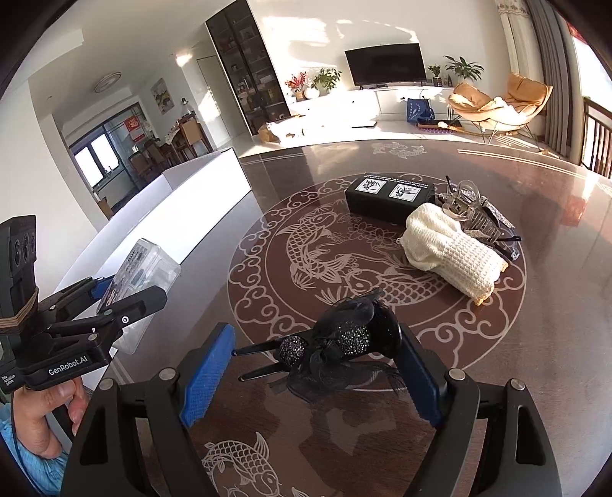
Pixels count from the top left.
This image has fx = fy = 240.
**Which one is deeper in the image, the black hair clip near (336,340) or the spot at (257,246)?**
spot at (257,246)

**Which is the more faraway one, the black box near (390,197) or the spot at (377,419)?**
black box near (390,197)

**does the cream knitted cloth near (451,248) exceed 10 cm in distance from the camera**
Yes

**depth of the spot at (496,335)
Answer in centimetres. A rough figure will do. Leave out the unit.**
14

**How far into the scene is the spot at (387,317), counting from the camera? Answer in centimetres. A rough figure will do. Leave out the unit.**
11

